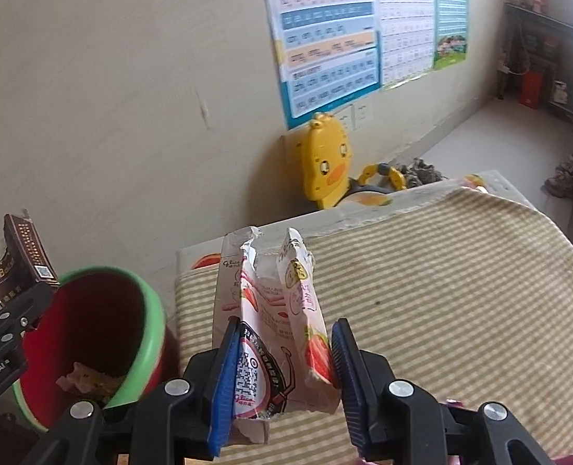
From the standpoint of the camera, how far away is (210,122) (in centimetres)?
60.7

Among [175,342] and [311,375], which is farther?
[175,342]

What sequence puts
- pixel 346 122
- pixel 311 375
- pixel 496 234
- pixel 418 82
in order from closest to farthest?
pixel 311 375 < pixel 496 234 < pixel 346 122 < pixel 418 82

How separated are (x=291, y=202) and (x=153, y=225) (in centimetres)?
40.1

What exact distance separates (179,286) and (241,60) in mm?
460

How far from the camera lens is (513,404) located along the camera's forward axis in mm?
219

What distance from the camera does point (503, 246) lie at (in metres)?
0.355

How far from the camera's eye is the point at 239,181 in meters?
0.731

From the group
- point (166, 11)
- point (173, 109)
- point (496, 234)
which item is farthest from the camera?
point (173, 109)

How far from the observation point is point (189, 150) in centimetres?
60.4

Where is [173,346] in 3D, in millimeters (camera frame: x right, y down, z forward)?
(-130, 129, 335)

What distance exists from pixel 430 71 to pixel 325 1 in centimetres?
67.4

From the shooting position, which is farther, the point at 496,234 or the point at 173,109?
the point at 173,109

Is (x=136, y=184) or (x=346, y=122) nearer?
(x=136, y=184)

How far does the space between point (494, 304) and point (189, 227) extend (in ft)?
1.986

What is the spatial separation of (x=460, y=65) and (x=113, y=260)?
1.625 m

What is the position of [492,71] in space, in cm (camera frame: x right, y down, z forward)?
(136.0, -109.6, 160.1)

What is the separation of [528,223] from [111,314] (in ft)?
2.099

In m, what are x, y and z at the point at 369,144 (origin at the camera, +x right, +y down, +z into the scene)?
(0.277, -0.296, 1.018)

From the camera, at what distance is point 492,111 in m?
1.652

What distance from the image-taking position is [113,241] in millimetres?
573

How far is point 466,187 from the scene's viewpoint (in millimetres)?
447

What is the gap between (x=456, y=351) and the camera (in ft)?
0.900
